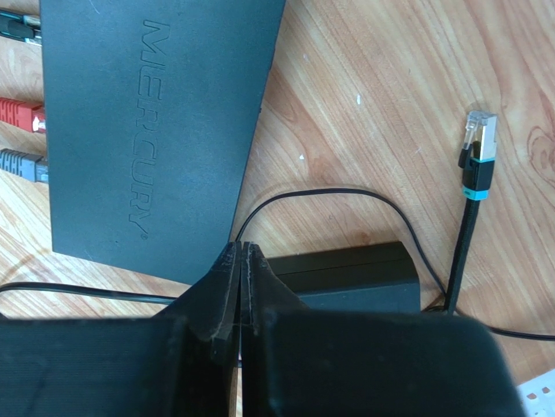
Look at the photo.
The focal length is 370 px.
In this image, which is closer: the spot at pixel (99, 43) or the spot at pixel (458, 171)?
the spot at pixel (99, 43)
How far off is the switch near (154, 121) from whoever took this picture? (in millimeters)
168 mm
Give a pixel on the red plug, and its distance along the optical axis in millimeters.
(15, 113), 178 mm
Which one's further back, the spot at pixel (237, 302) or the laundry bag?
not in the image
How far does the camera sit from the spot at pixel (173, 27)? (in millimeters)
149 mm
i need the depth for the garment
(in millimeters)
garment not found
